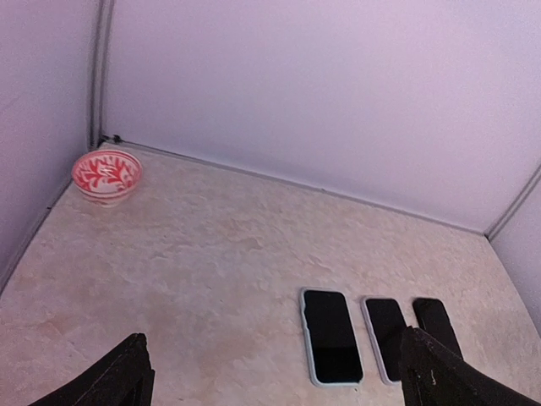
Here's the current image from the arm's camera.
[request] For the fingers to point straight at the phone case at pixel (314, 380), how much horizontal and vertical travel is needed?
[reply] 5.3 cm to the right, 24.9 cm down
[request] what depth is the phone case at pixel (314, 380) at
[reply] 32.2 cm
